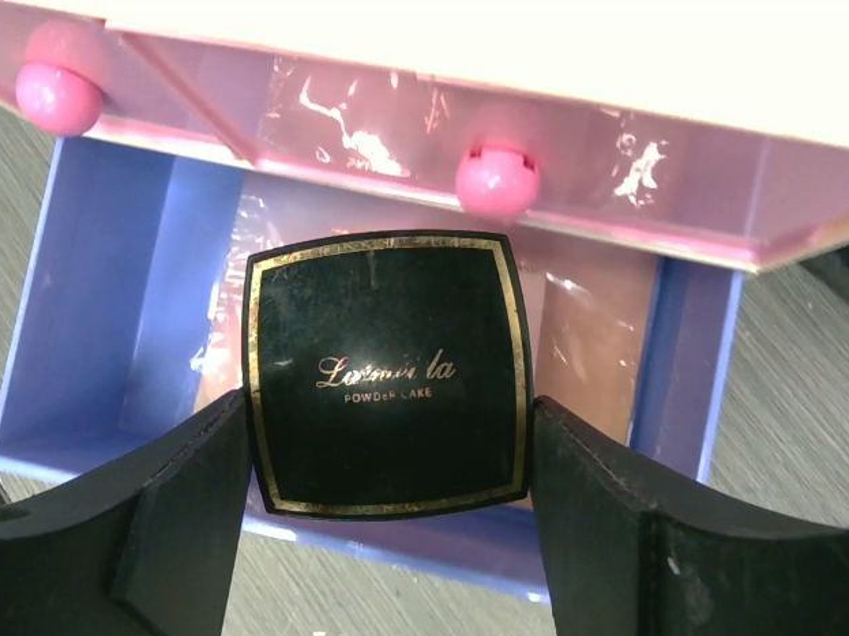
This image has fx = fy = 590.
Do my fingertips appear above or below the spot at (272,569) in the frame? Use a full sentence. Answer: The fingertips appear above the spot at (272,569) in the frame.
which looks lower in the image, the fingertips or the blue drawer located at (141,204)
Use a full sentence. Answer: In the image, the fingertips appear lower than the blue drawer located at (141,204).
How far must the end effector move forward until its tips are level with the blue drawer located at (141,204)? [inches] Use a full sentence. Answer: The approach-axis offset between the TCP and the blue drawer located at (141,204) is 4.7 in.
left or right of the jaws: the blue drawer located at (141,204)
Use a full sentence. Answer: Relative to the gripper, the blue drawer located at (141,204) is on the left.
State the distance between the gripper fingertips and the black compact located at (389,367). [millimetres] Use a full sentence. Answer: Distance from the claw tips to the black compact located at (389,367) is estimated at 19 mm.
